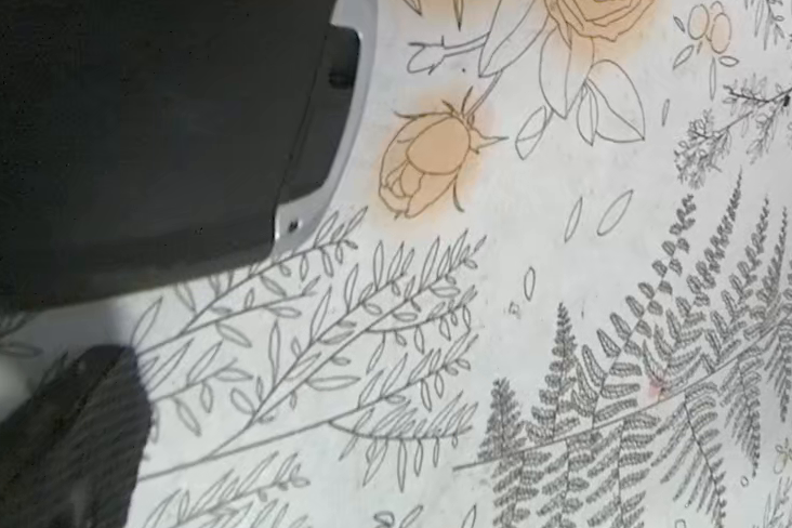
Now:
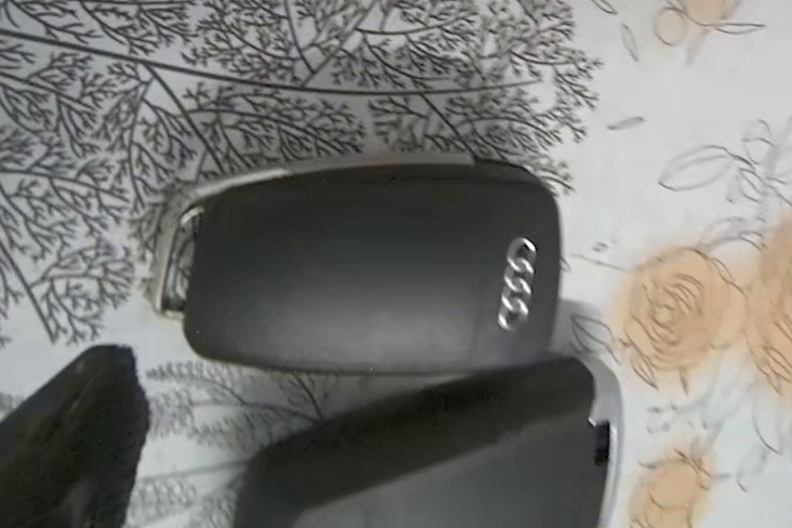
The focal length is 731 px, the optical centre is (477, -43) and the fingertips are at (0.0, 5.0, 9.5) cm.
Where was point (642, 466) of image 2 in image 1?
[397, 116]
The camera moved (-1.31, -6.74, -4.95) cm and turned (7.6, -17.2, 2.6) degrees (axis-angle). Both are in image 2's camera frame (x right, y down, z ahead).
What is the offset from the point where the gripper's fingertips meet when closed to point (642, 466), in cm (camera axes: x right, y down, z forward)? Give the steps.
In image 1: (397, 116)
Lens distortion: small, but non-square pixels can throw off triangulation
Depth by eye ≈ 16.5 cm
Right of the camera ≈ 3.7 cm
Down from the camera ≈ 10.8 cm
Offset = (right, down, depth) - fingertips = (3.7, 10.8, 16.5) - (0.0, 5.0, 9.5) = (3.7, 5.8, 7.0) cm
Between the fingers? no
